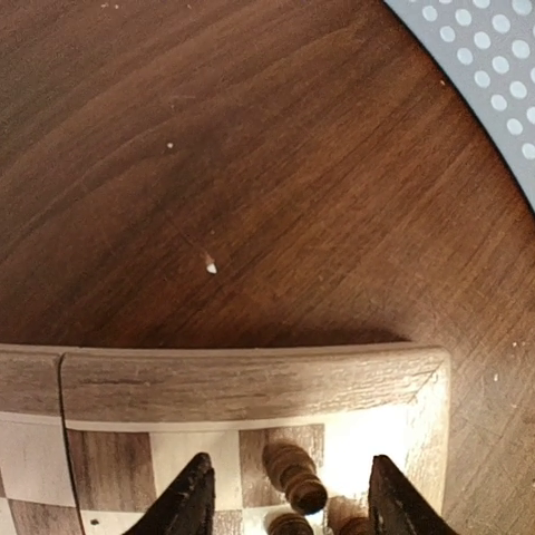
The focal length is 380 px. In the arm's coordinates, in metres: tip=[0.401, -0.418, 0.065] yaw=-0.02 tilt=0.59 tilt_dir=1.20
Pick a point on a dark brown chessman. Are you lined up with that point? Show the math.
Dark brown chessman: at (290, 467)
Where the gripper would land: (276, 446)
Error right in the image ≈ 0.003 m
Error up in the image ≈ -0.005 m
Image right, in the arm's axes = (cos(yaw), sin(yaw)) = (cos(-0.02), sin(-0.02)) = (1.000, -0.020)
Image up, in the arm's axes = (-sin(yaw), cos(yaw)) = (0.020, 1.000)
Move = error right * image right + error up * image up = 0.003 * (1.000, -0.020) + (-0.005) * (0.020, 1.000) = (0.003, -0.005) m
Goal = tip + move = (0.401, -0.418) + (0.003, -0.005) = (0.404, -0.423) m
Length of the move = sqrt(0.003^2 + (-0.005)^2) = 0.006 m
Lined up (within 0.02 m)? 0.006 < 0.02, so yes
